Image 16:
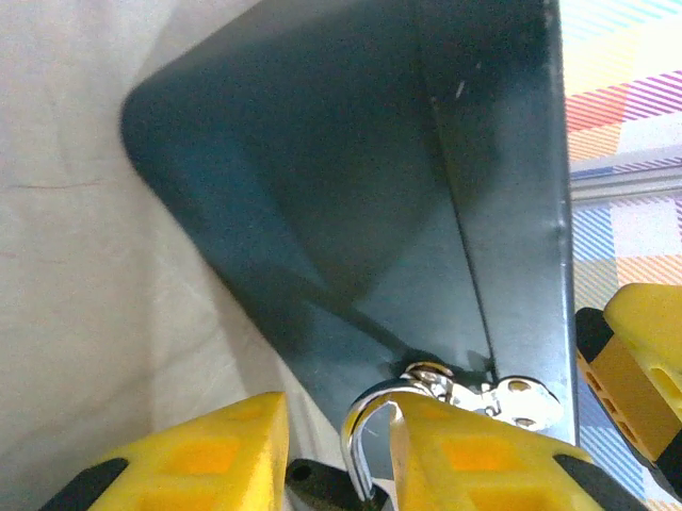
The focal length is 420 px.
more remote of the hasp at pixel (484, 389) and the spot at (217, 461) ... hasp at pixel (484, 389)
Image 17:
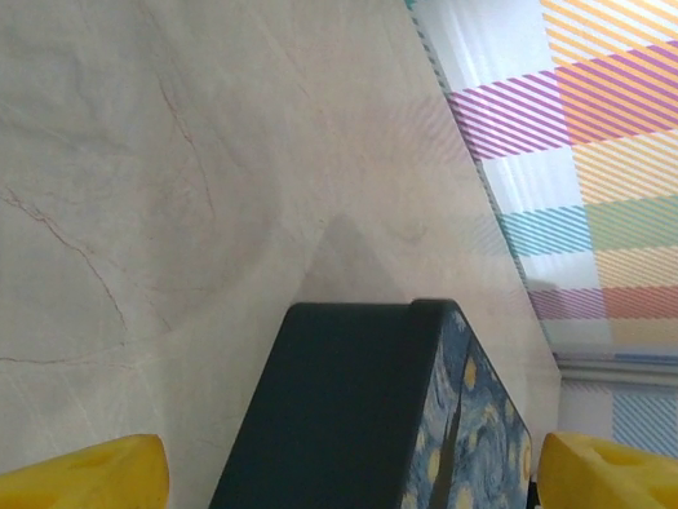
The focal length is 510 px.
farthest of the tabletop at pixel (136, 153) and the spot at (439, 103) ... spot at (439, 103)
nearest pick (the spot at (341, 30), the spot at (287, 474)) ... spot at (287, 474)
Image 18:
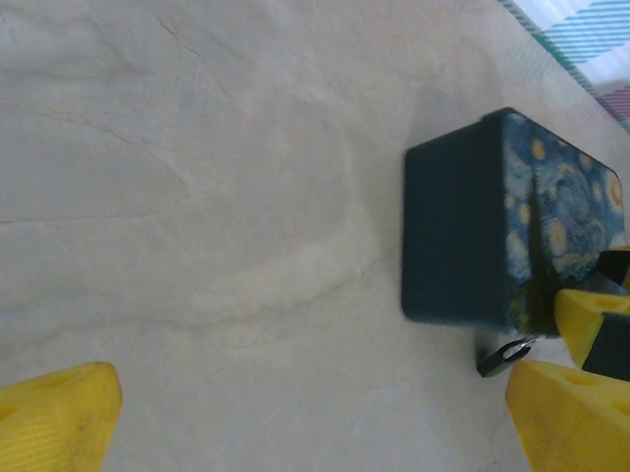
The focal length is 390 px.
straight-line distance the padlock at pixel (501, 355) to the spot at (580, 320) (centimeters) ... 9.6
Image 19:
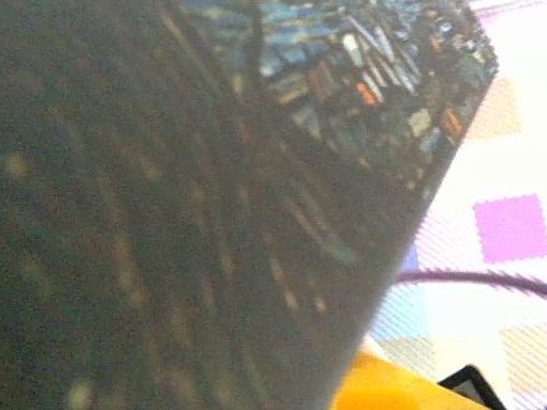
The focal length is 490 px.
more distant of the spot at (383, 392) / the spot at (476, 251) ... spot at (476, 251)
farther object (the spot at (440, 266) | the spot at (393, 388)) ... spot at (440, 266)
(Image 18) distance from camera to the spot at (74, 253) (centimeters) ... 15.6
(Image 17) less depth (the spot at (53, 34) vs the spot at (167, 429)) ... spot at (53, 34)
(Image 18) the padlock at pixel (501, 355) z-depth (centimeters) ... 28.0
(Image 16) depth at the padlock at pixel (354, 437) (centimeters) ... 10.7
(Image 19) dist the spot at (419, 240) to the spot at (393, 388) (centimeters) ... 67.7
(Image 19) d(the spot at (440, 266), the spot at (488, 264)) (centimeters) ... 6.5
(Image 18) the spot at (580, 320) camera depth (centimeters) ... 19.5
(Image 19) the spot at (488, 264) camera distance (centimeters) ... 69.3
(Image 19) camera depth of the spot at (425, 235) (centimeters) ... 71.8
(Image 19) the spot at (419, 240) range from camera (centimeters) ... 72.0
